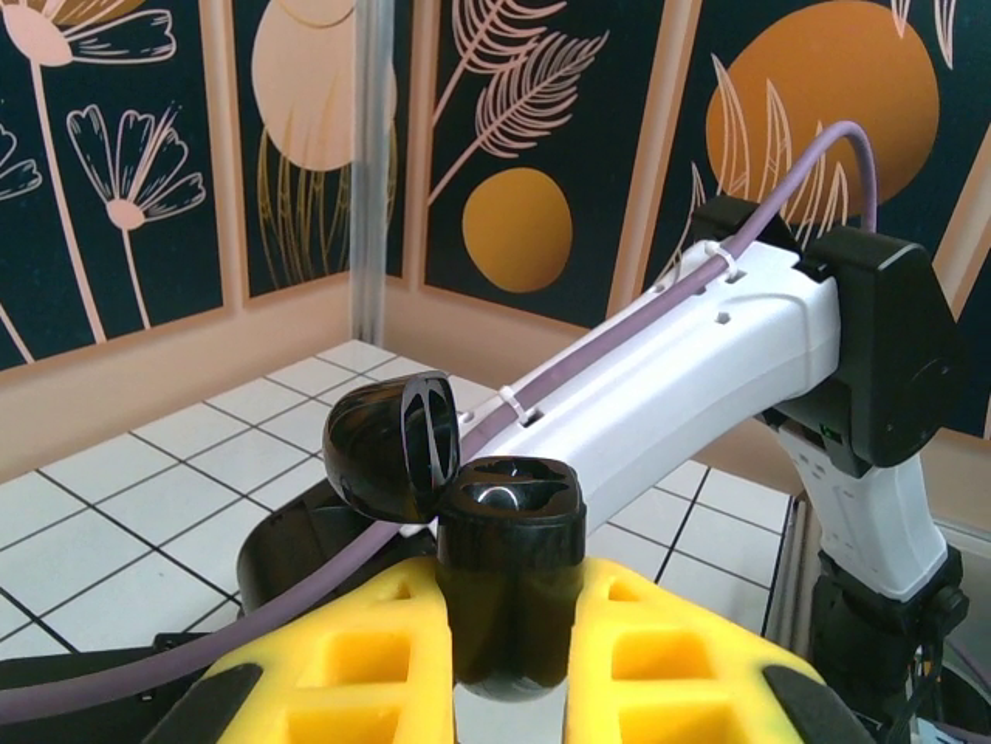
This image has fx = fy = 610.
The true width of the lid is 0.8 inches.
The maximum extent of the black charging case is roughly 1.3 inches.
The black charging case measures 0.7 inches across.
